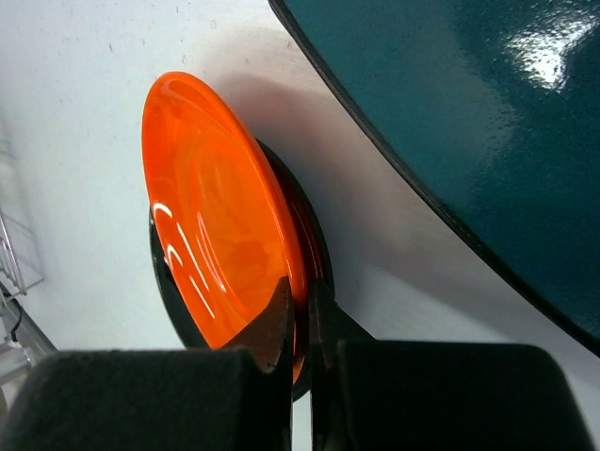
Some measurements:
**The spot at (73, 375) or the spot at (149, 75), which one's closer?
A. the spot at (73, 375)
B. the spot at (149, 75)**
A

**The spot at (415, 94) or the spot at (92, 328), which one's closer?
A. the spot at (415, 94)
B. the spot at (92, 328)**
A

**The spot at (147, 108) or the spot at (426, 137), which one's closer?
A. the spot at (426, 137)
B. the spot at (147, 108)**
A

